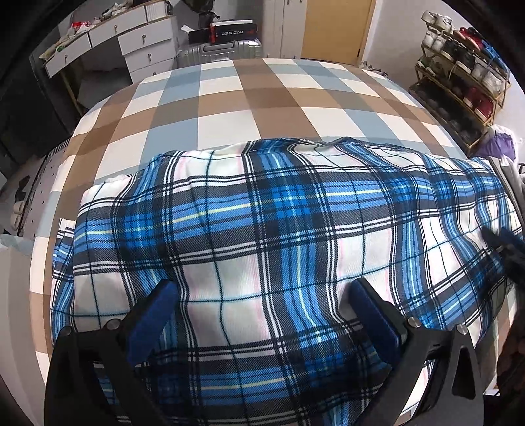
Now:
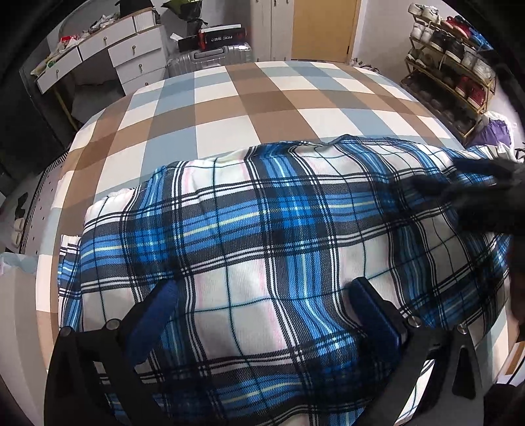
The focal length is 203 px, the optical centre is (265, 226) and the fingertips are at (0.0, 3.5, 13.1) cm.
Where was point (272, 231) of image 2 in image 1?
[265, 223]
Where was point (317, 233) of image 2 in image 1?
[313, 226]
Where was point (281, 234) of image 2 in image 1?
[274, 226]
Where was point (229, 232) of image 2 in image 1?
[218, 222]
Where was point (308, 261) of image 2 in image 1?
[304, 252]
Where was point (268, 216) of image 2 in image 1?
[260, 207]
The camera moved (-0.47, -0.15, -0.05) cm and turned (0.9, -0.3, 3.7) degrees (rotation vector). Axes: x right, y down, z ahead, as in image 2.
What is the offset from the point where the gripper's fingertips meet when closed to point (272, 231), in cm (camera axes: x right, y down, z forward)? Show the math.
Match in image 1: (265, 223)
Lens distortion: small
Without the rotation = (265, 223) rotated by (-0.9, 0.3, -3.7) degrees = (266, 226)
Shift in x = 266 - 272 = -6 px, too small to triangulate
Depth by eye ~ 11.5 cm
Right of the camera = (x - centre x) * depth / focal length = (272 - 265) * 11.5 / 203 = 0.4 cm
Down from the camera = (y - centre y) * depth / focal length = (231 - 226) * 11.5 / 203 = 0.3 cm
From the fingertips = (right, down, depth) - fingertips = (0.4, 0.3, 11.5) - (0.0, 3.5, 13.1) = (0.4, -3.2, -1.6) cm
Would the fingertips close on that exact spot? no
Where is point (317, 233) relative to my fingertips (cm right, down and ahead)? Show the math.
Match in image 1: (313, 226)
Lens distortion: small
Without the rotation = (313, 226) rotated by (-0.9, 0.3, -3.7) degrees = (314, 226)
Shift in y = 226 - 233 = -7 px, too small to triangulate
Depth by eye ~ 11.9 cm
Right of the camera = (x - centre x) * depth / focal length = (317 - 265) * 11.9 / 203 = 3.0 cm
Down from the camera = (y - centre y) * depth / focal length = (233 - 226) * 11.9 / 203 = 0.4 cm
From the fingertips = (right, down, depth) - fingertips = (3.0, 0.4, 11.9) - (0.0, 3.5, 13.1) = (3.0, -3.1, -1.2) cm
Would the fingertips close on that exact spot? no
